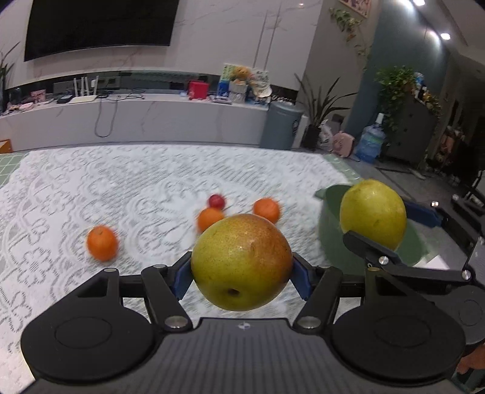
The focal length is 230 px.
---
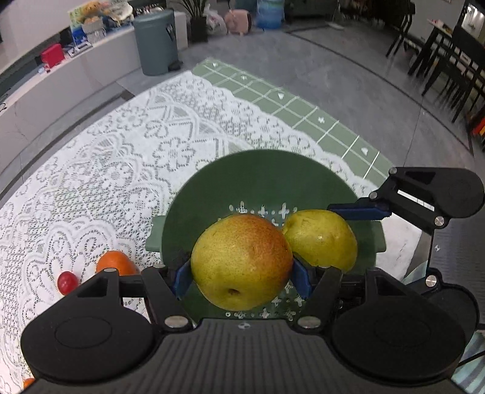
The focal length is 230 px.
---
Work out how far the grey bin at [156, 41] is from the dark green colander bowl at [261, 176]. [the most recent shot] 50.0 inches
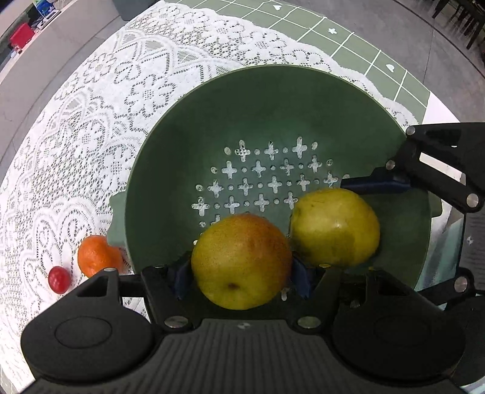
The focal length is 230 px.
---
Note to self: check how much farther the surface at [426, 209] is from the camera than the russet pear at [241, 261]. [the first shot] 1.7 inches
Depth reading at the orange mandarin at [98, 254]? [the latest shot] 6.4 inches
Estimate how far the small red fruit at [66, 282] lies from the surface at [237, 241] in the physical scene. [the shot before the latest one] 9.6 inches
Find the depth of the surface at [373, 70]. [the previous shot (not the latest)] 59.0 inches
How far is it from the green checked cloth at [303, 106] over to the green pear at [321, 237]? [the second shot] 13.4 inches
